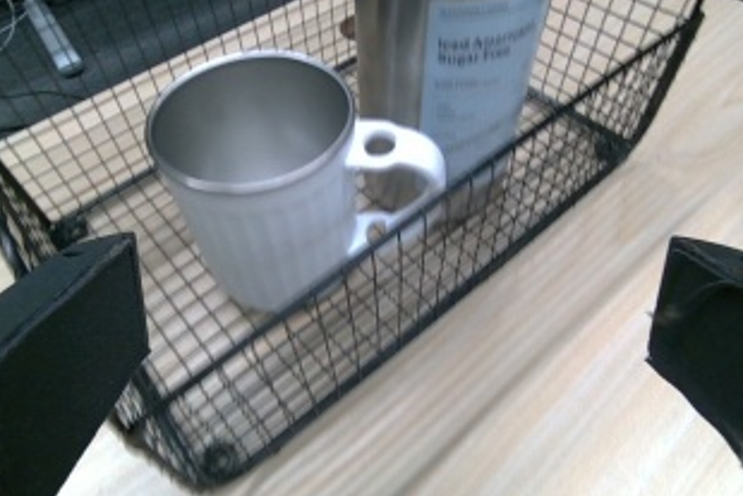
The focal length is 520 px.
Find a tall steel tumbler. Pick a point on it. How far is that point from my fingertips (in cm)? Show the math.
Where the fingertips would meet: at (397, 255), depth ≈ 11.2 cm
Tall steel tumbler: at (470, 46), depth ≈ 20.9 cm
Ahead = object depth - fingertip depth = 20.9 - 11.2 = 9.7 cm
Right of the fingertips ≈ 3.9 cm
Down from the fingertips ≈ -7.8 cm
Straight-line distance = √(ahead² + right² + down²) = √(9.7² + 3.9² + (-7.8)²) = 13.0 cm
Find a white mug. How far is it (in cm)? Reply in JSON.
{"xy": [269, 195], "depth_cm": 18.8}
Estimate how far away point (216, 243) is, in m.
0.215
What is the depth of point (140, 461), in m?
0.236
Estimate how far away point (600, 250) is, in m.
0.288
